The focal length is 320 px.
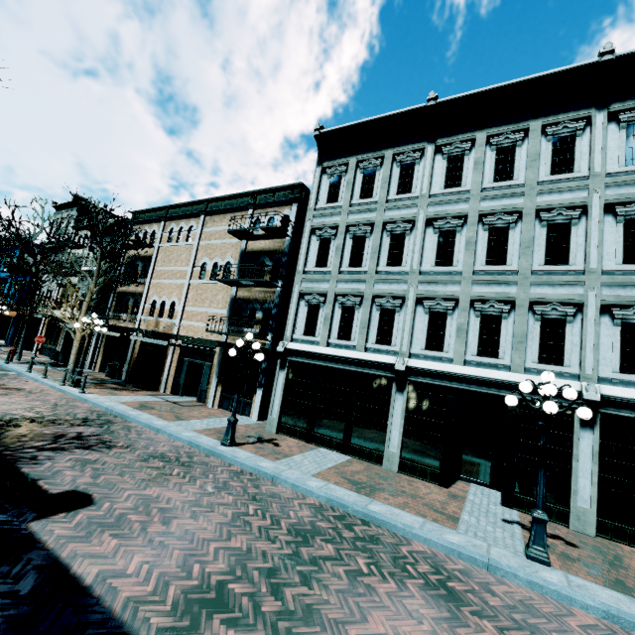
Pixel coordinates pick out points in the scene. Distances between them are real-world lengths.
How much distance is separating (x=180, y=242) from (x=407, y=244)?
15057mm

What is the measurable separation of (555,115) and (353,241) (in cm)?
766

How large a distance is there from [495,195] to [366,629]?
38.7 ft

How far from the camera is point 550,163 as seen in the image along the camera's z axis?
1024 cm

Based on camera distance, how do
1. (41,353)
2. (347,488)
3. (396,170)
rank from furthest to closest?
(41,353), (396,170), (347,488)

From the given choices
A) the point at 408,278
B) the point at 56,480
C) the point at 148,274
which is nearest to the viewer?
the point at 56,480

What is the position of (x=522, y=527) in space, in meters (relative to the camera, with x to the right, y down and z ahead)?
(5.01, 5.14, 7.77)

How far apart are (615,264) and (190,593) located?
1221 centimetres

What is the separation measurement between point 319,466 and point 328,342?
4.74 m

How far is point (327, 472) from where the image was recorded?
367 inches

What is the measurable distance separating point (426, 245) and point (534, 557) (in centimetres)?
917

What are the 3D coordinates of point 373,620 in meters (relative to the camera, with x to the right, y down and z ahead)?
(0.74, 4.00, 4.19)

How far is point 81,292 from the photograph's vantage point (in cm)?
2542

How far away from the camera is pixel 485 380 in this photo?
960cm

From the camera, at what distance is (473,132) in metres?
11.5

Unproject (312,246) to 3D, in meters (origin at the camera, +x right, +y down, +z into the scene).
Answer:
(-0.24, -3.18, 14.24)

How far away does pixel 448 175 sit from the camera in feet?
38.9

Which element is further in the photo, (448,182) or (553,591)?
(448,182)

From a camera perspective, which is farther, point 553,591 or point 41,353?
point 41,353

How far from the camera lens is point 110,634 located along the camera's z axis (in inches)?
133

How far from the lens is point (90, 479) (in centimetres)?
673

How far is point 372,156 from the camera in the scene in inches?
531

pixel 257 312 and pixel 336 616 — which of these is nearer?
pixel 336 616
